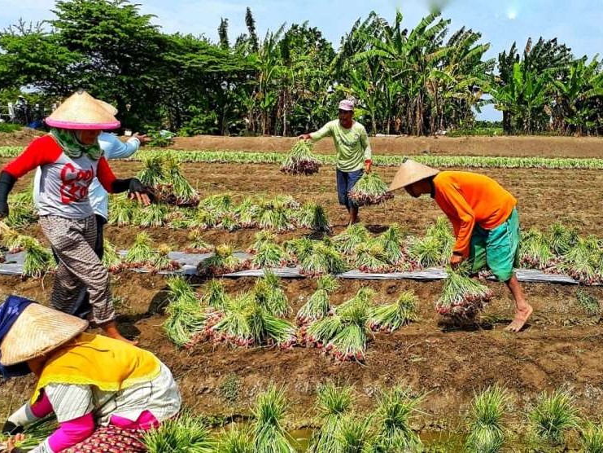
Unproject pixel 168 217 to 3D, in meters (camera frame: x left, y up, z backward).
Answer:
(1.65, 0.12, -7.59)

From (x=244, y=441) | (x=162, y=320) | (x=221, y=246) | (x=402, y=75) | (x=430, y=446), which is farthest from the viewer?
(x=402, y=75)

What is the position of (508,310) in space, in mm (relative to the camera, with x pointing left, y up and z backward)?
(-1771, -715, -5274)

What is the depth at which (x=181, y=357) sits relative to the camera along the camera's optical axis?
405cm

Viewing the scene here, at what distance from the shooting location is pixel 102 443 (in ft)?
7.95

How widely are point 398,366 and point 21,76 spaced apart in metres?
23.4

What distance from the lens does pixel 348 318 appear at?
4.02m

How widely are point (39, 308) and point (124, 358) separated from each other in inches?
15.5

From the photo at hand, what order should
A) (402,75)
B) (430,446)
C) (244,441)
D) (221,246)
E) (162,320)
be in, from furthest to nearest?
(402,75) → (221,246) → (162,320) → (430,446) → (244,441)

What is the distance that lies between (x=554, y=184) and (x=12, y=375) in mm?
12403

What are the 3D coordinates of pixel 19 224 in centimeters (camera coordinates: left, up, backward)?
(345, 2, -740)

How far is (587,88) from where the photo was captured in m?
25.8

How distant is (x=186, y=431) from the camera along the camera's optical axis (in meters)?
2.60

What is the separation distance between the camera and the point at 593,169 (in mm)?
16577

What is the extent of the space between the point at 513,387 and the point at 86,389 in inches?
95.1

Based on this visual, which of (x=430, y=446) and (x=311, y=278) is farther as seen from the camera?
(x=311, y=278)

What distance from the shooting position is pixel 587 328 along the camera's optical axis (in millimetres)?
4585

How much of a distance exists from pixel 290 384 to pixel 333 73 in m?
24.4

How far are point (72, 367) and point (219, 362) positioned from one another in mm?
1667

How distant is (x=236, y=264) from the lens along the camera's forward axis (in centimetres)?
582

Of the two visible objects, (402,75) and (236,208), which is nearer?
(236,208)

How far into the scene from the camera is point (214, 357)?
402 centimetres

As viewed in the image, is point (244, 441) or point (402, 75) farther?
point (402, 75)
